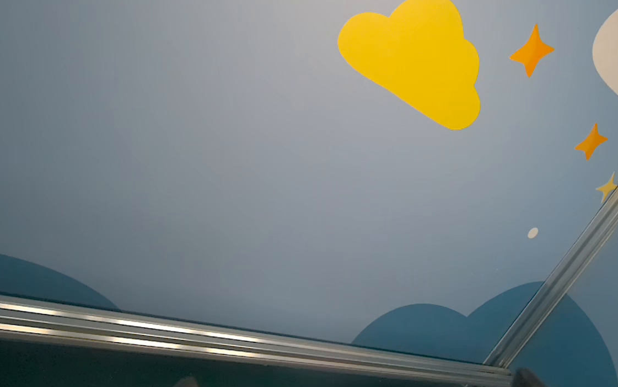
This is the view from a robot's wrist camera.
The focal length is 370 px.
[request] Which is closer to where the photo was taken from, pixel (581, 207) or pixel (231, 269)?
[reply] pixel (231, 269)
[request] pixel (545, 170) further from lens than pixel (179, 19)
[reply] yes
[request] If you stretched a string from pixel (466, 270) straight to pixel (231, 269), how long would it be?
[reply] approx. 44.9 cm
[request] Pixel (256, 260) to pixel (581, 207), how far?
[reply] approx. 66.0 cm
[request] Tell me how far into the scene pixel (256, 260) sits, measured from the camera.
[reply] approx. 56.4 cm
[request] Pixel (545, 170) from pixel (430, 198), distance?
[reply] approx. 24.0 cm
[request] What is the distance between the camera and pixel (466, 270)?
[reply] approx. 70.7 cm
[request] Given 100 cm, is pixel (430, 198) nearer the camera than that?
[reply] yes
